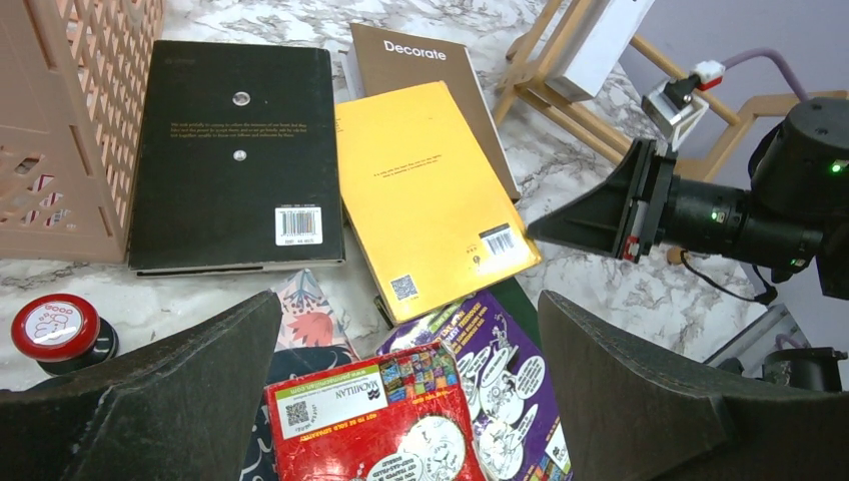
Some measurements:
For someone standing across from the camera and looking straight back at it, is the yellow book seen at 432,210 to the left or right of the black book seen at 237,202?
left
Suppose the image is cut in two down the middle and only the left piece is saved. Is the black book seen at 237,202 in the saved piece?
yes
Would a line sliding down from the top of the photo reach the red cartoon-cover book seen at 369,418 before the yellow book seen at 432,210?
no
